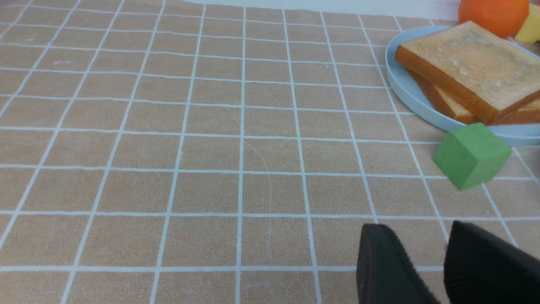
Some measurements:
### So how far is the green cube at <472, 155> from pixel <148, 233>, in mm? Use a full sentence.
Pixel <148, 233> lies at a distance from the green cube at <472, 155> of about 231 millimeters.

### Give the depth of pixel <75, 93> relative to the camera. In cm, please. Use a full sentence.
In camera coordinates, pixel <75, 93> has a depth of 32.4 centimeters.

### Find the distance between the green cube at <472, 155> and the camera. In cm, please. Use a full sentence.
The depth of the green cube at <472, 155> is 27.7 centimeters.

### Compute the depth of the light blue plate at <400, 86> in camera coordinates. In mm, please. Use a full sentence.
The distance between the lens and the light blue plate at <400, 86> is 351 millimeters.

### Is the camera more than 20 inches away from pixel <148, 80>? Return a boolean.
false

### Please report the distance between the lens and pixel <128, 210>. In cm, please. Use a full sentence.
Pixel <128, 210> sits 25.1 centimeters from the camera.

